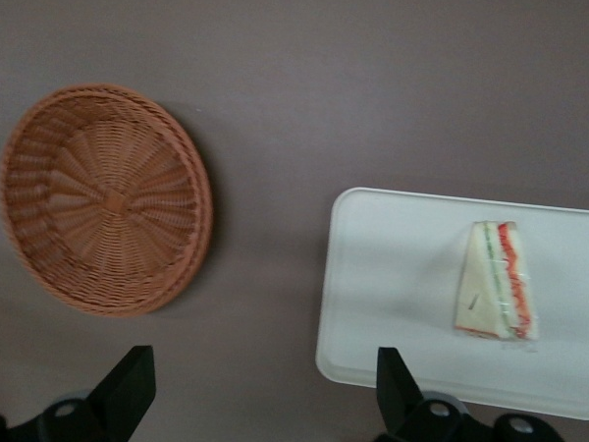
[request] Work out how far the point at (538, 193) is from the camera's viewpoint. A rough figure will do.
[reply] 45 centimeters
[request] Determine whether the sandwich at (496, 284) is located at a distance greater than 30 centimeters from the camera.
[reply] Yes
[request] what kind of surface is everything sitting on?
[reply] plain grey-brown flat surface
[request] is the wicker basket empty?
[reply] Yes, there's nothing in the basket.
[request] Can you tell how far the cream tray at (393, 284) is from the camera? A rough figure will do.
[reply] 49 centimeters
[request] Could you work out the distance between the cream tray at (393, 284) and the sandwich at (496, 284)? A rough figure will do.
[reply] 12 centimeters
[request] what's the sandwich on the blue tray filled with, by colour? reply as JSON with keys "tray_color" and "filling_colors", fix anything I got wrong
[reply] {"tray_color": "white, not blue", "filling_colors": ["red", "green"]}
